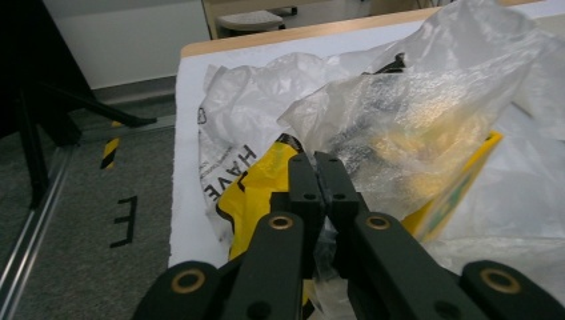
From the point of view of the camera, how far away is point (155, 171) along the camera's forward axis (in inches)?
45.03

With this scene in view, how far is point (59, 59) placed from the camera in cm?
109.4

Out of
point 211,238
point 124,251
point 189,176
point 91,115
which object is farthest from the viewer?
point 91,115

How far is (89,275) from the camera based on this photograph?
87.1 centimetres

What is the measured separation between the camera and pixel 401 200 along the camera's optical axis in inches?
4.23

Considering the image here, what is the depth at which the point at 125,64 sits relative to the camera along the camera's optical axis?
1386mm

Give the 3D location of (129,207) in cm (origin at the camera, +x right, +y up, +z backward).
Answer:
(-55.0, -17.0, -103.5)

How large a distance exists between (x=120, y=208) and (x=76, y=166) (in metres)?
0.357

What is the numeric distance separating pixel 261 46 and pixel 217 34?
43.62 inches

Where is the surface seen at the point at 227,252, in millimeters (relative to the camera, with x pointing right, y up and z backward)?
(-43, -71, -221)

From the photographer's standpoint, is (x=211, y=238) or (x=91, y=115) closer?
(x=211, y=238)

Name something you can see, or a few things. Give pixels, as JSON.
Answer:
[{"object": "bag", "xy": [415, 112]}, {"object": "yellow box", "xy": [453, 191]}]

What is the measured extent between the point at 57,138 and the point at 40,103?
175 mm

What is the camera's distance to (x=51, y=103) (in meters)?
1.145

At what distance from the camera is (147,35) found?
4.329 ft

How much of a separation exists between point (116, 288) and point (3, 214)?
0.580 m

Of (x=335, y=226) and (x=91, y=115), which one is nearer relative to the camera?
(x=335, y=226)

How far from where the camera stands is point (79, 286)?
2.787ft
